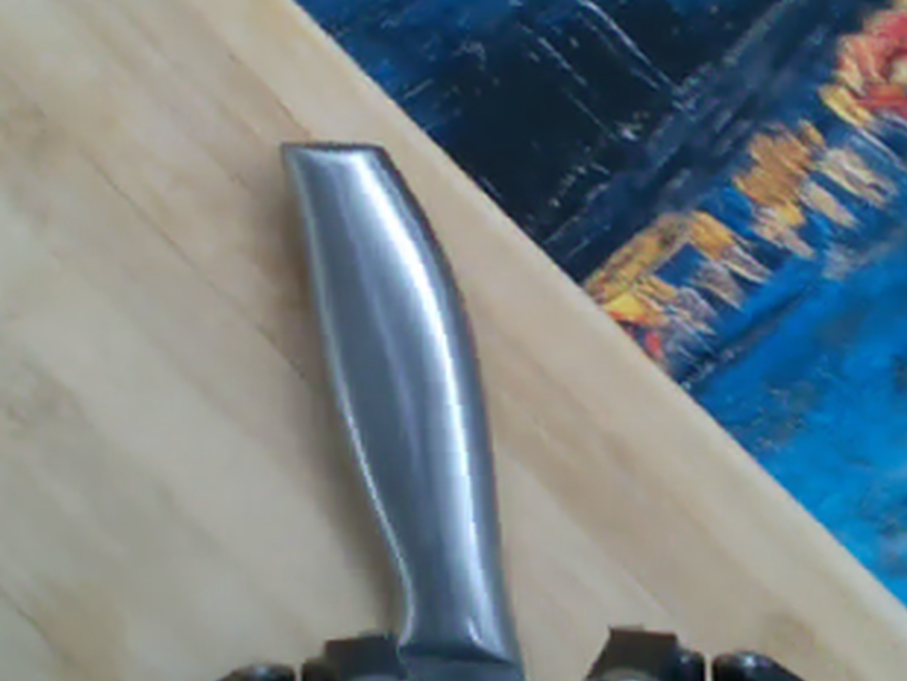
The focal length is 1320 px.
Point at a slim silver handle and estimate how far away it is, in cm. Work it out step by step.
Pixel: (388, 309)
Edges: (347, 431), (482, 403)
Apparent size = √((482 − 347)² + (431 − 403)²) = 138 px
Real size ≈ 3.0 cm
Distance = focal length × real size ÷ apparent size = 1320 × 3.0 ÷ 138 = 28.7 cm
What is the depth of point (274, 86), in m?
0.302
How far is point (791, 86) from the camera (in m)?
0.315
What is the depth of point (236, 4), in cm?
30.2
